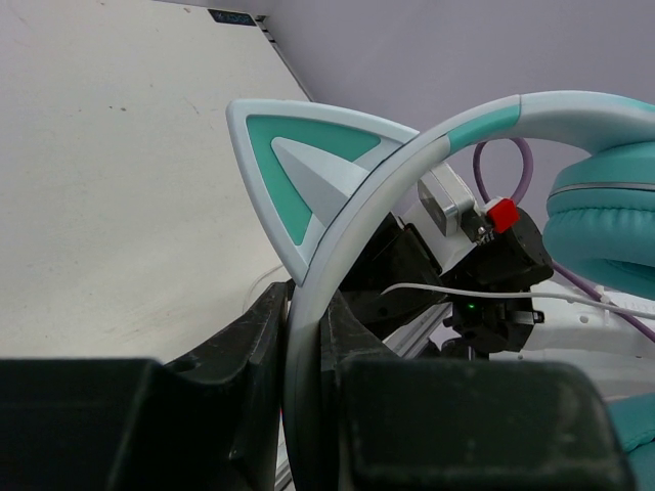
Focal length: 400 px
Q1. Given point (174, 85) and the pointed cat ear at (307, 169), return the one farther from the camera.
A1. point (174, 85)

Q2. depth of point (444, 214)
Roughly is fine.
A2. 279 millimetres

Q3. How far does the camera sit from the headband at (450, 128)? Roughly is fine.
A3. 109 millimetres

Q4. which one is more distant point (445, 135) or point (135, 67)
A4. point (135, 67)

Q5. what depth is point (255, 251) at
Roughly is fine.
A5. 572 millimetres

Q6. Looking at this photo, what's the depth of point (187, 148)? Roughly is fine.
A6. 583 millimetres

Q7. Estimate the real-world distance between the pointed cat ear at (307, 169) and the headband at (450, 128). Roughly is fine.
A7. 41 millimetres

